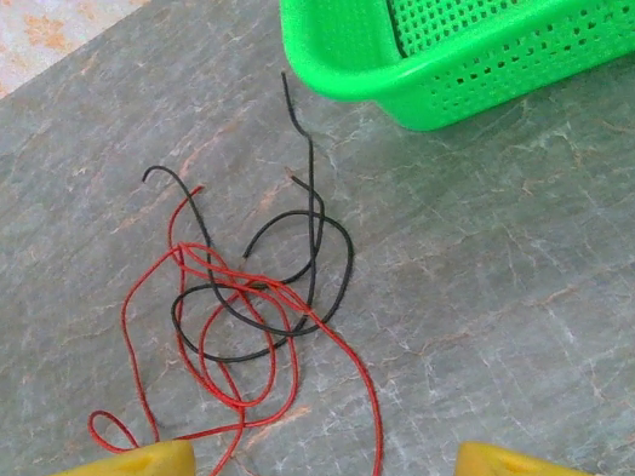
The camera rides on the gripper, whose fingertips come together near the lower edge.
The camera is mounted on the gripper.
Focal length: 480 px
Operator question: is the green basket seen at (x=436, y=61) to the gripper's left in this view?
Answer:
nope
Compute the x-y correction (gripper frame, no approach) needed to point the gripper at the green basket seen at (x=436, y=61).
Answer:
52mm right and 71mm up
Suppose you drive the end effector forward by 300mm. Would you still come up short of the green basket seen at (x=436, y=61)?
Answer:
nope
